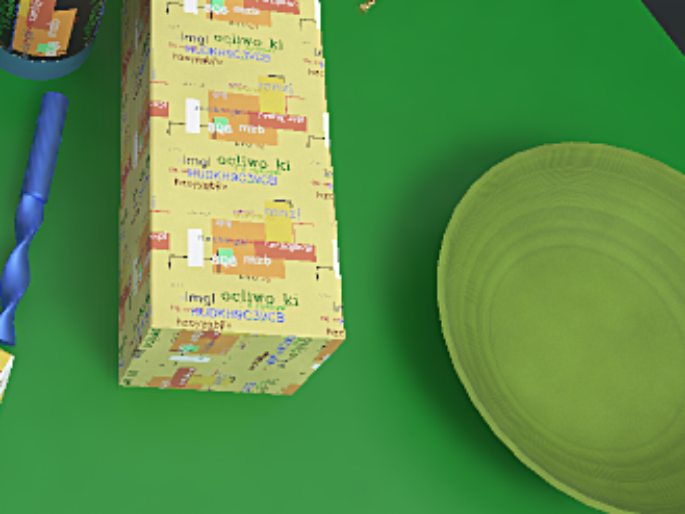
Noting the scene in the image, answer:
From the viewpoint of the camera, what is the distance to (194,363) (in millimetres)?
467

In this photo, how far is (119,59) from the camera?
1.802ft

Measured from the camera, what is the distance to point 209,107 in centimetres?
47.4

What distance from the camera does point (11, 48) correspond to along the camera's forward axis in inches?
20.12

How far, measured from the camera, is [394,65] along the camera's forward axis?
1.966ft

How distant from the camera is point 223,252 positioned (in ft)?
1.477
